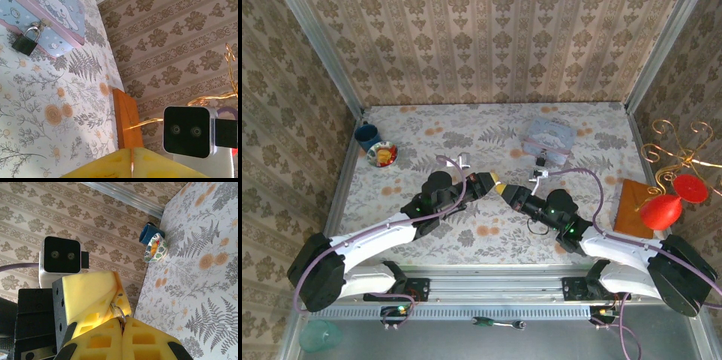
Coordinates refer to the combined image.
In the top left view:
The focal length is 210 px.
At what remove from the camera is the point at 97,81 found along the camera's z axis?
567 millimetres

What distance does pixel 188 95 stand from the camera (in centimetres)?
66.7

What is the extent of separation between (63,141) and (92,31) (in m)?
0.38

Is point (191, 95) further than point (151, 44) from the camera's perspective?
No

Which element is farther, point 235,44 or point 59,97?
point 235,44

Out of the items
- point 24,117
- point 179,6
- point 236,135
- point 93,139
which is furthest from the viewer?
point 179,6

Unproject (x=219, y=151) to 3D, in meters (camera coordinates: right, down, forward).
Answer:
(0.081, 0.051, 0.164)

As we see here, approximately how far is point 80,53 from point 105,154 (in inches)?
10.15

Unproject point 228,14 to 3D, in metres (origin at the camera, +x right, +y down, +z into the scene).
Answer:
(0.340, -0.231, 0.615)

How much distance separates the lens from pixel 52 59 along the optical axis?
437 mm

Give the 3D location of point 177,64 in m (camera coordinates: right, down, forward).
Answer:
(0.197, -0.081, 0.683)

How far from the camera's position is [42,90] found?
38.1 centimetres

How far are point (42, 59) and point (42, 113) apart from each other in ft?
0.37

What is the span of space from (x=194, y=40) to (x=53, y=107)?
492mm

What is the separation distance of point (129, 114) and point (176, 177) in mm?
563

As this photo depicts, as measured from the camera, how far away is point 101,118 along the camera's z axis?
1.702ft

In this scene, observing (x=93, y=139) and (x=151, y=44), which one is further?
(x=151, y=44)

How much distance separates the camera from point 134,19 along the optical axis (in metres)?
0.75

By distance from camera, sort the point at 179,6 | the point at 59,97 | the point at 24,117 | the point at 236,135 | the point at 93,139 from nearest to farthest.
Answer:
1. the point at 236,135
2. the point at 24,117
3. the point at 59,97
4. the point at 93,139
5. the point at 179,6

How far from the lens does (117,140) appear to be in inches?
21.66

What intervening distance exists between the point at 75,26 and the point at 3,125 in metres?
0.22

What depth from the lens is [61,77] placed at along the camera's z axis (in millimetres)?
442

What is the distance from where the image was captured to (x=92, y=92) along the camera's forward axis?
524 millimetres
